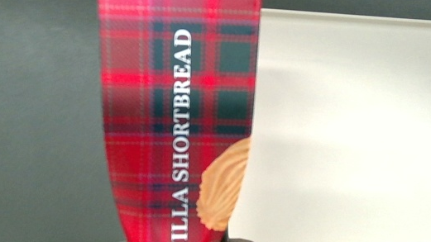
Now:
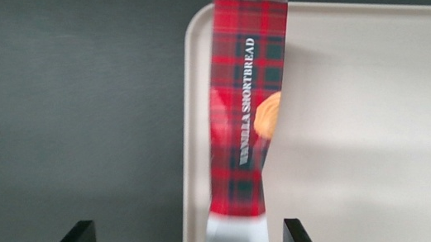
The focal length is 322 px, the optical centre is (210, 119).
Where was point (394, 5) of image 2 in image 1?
[332, 12]
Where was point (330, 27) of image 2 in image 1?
[282, 29]
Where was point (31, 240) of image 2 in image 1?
[24, 207]
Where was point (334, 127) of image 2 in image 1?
[284, 110]
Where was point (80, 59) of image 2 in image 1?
[70, 49]
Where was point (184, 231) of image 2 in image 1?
hidden
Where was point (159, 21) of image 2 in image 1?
hidden
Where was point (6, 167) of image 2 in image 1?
[1, 142]
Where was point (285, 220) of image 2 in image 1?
on the gripper
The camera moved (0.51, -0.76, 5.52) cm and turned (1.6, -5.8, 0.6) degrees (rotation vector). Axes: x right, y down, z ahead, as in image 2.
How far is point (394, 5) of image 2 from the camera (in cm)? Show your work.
Match in image 1: (332, 12)
Lens distortion: small
Corrected for the turn = (332, 12) rotated by (-1.6, 5.8, -0.6) degrees = (368, 16)
Disparity in x = 368 - 394 = -26 px
Pixels from centre = 368 - 210 = 158 px
Depth = (focal length * move right - pixels from centre * move ahead) / disparity = (322 * 0.51 - 158 * 5.52) / (-26) = (164.22 - 872.16) / (-26) = -707.94 / (-26) = 27.2 cm
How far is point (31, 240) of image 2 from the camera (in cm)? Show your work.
Match in image 1: (24, 207)
Lens distortion: small
Corrected for the turn = (24, 207) rotated by (-1.6, 5.8, -0.6) degrees = (65, 214)
Disparity in x = 65 - 31 = 34 px
Pixels from centre = 65 - 210 = -145 px
Depth = (focal length * move right - pixels from centre * move ahead) / disparity = (322 * 0.51 - (-145) * 5.52) / 34 = (164.22 - (-800.4)) / 34 = 964.62 / 34 = 28.4 cm
